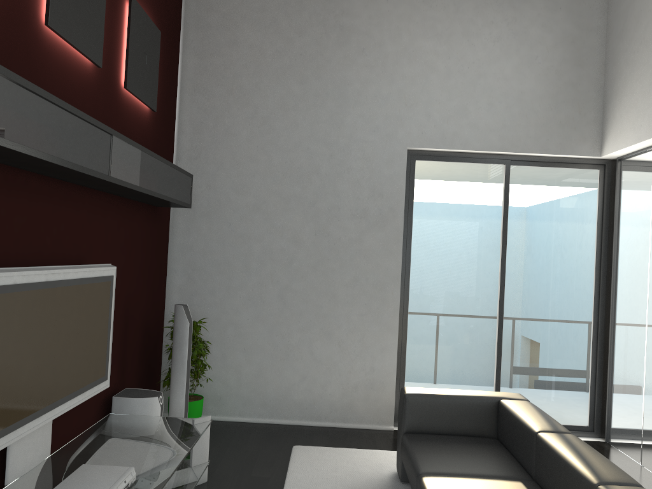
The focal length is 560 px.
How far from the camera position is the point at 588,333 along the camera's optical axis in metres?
5.50

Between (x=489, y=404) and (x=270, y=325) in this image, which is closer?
(x=489, y=404)

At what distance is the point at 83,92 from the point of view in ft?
11.4

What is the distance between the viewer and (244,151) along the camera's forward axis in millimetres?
5454

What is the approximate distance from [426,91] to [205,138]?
2.18m

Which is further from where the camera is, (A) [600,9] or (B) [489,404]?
(A) [600,9]

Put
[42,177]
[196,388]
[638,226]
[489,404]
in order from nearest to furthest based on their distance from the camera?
[42,177], [489,404], [638,226], [196,388]

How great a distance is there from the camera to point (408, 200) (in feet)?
18.1

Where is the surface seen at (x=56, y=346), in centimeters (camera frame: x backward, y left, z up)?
(-291, 139, -53)

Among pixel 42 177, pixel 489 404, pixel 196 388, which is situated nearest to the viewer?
pixel 42 177

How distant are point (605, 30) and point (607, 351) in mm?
3080

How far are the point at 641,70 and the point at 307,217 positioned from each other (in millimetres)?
3151

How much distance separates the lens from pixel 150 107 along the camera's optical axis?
458 cm

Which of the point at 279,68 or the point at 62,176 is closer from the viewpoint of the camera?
the point at 62,176

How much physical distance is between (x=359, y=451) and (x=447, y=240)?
84.5 inches

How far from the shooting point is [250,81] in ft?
17.9

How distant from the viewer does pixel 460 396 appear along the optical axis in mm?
4080

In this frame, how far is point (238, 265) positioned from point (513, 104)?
306 cm

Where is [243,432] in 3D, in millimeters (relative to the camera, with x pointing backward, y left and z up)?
(-5059, 739, -1686)

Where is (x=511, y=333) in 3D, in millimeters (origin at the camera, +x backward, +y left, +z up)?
(-5509, -1811, -867)

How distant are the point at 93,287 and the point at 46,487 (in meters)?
1.09

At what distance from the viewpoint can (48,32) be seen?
3.05 metres

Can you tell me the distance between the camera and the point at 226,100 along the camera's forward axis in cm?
546
